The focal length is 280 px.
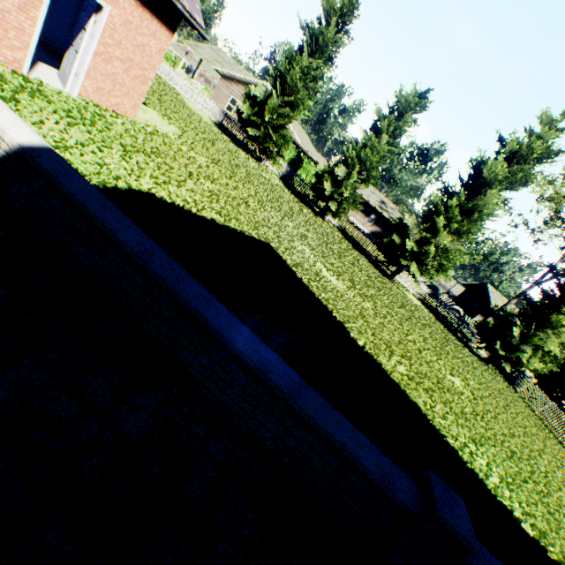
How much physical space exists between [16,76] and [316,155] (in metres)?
42.9

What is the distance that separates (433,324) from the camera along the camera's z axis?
61.8 feet

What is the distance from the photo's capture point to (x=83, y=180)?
9.37ft

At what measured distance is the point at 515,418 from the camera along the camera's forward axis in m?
12.7

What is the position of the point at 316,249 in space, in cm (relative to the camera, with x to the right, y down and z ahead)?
(144, -141, 1199)

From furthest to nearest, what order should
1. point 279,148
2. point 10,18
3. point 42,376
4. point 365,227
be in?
point 365,227
point 279,148
point 10,18
point 42,376

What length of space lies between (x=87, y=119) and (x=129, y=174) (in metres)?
2.11

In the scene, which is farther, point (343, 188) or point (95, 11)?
point (343, 188)

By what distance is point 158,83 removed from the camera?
62.8 feet

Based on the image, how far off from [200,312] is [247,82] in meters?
34.8

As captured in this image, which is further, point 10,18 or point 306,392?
point 10,18

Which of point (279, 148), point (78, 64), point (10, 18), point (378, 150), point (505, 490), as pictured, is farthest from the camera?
point (279, 148)

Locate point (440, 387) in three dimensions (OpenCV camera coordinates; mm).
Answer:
(4850, 3247, 8695)

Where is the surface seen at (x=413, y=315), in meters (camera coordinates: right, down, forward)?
(7.44, 1.88, 16.03)

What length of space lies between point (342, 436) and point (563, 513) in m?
9.94

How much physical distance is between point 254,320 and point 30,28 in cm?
748

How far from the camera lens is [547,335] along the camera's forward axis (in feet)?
62.7

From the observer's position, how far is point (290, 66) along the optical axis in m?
19.1

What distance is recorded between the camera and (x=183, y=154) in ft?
31.3

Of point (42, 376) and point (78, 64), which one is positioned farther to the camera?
point (78, 64)

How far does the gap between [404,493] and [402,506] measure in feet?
0.33

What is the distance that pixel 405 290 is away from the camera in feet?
77.3

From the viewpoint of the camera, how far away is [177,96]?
2034 centimetres
